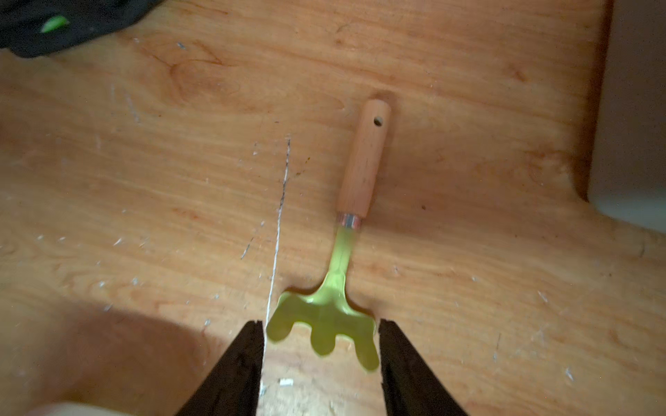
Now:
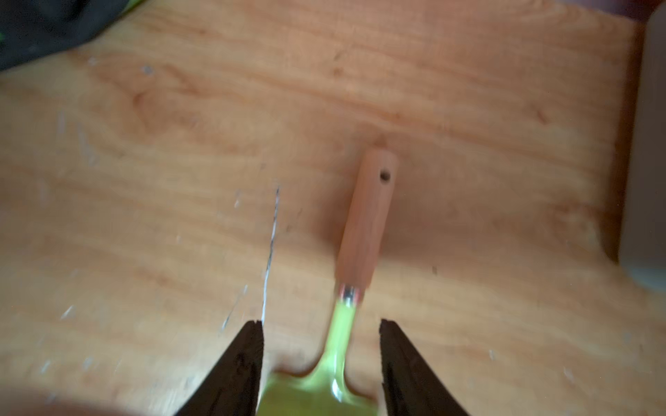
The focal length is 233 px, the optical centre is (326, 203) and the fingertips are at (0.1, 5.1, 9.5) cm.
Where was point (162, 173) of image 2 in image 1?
[193, 129]
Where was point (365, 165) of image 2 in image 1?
[362, 115]
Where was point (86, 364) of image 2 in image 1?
[134, 282]
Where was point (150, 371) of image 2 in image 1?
[185, 288]
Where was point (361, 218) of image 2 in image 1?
[359, 158]
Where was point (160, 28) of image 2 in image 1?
[190, 11]
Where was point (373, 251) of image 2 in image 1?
[369, 185]
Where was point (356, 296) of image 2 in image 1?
[355, 224]
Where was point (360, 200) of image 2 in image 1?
[357, 144]
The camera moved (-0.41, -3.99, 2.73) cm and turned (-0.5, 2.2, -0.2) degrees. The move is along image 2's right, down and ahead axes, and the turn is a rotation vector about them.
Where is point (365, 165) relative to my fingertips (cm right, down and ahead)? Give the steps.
Match in image 1: (362, 115)
Lens distortion: small, but non-square pixels can throw off triangulation
Depth ≈ 15.5 cm
Right of the camera ≈ 2.6 cm
Down from the camera ≈ -2.3 cm
From the fingertips = (right, down, depth) − fingertips = (2.6, -2.3, 15.5) − (0.1, 5.1, 9.5) = (2.5, -7.4, 6.0) cm
Is that point where the fingertips would close? no
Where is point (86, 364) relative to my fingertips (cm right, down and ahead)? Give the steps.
Match in image 1: (134, 282)
Lens distortion: small
With the camera's turn undone = (134, 282) rotated by (0.5, -2.2, 0.2) degrees = (119, 282)
Shift in y = 282 − 364 = -82 px
Pixels from centre = 282 − 203 = 79 px
Depth = (focal length × move down − pixels from centre × move ahead) / shift = (233 × (-3.99) − 79 × 2.73) / (-82) = (-929.67 − 215.67) / (-82) = -1145.34 / (-82) = 14.0 cm
Right of the camera ≈ -14.4 cm
Down from the camera ≈ 9.1 cm
From the fingertips = (right, down, depth) − fingertips = (-14.4, 9.1, 14.0) − (0.1, 5.1, 9.5) = (-14.5, 4.0, 4.5) cm
Is that point where the fingertips would close? no
